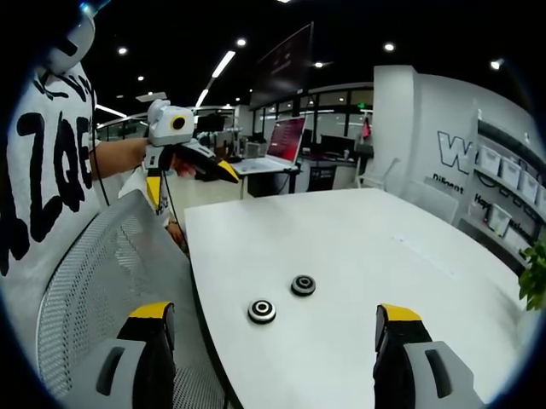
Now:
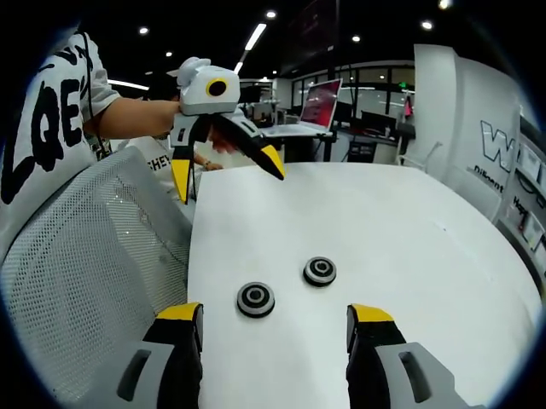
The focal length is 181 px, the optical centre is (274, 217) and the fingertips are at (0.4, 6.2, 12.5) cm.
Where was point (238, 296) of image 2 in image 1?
[248, 309]
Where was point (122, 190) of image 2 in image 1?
[136, 229]
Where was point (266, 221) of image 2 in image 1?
[251, 250]
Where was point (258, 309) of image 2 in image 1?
[266, 317]
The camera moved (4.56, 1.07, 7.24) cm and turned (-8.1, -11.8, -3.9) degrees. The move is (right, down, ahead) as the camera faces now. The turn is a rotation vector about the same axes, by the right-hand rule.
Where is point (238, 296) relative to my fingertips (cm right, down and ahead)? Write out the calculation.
In image 1: (248, 309)
Lens distortion: small
Corrected for the turn = (248, 309) rotated by (8.1, 11.8, 3.9) degrees = (281, 277)
Parallax in x = 281 − 238 = 43 px
Pixels from centre = 281 − 274 = 7 px
Depth = (focal length × move right − pixels from centre × move ahead) ÷ parallax = (181 × 4.56 − 7 × 7.24) ÷ 43 = (825.36 − 50.68) ÷ 43 = 774.68 ÷ 43 = 18.0 cm
Right of the camera ≈ -4.0 cm
Down from the camera ≈ 8.6 cm
Offset = (right, down, depth) − fingertips = (-4.0, 8.6, 18.0) − (0.4, 6.2, 12.5) = (-4.4, 2.4, 5.5) cm
Would the fingertips close on that exact spot? no
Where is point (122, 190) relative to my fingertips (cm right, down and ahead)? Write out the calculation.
In image 1: (136, 229)
Lens distortion: too large to triangulate
Depth ≈ 18.0 cm
Right of the camera ≈ -20.9 cm
Down from the camera ≈ -3.7 cm
Offset = (right, down, depth) − fingertips = (-20.9, -3.7, 18.0) − (0.4, 6.2, 12.5) = (-21.3, -9.9, 5.5) cm
Would the fingertips close on that exact spot? no
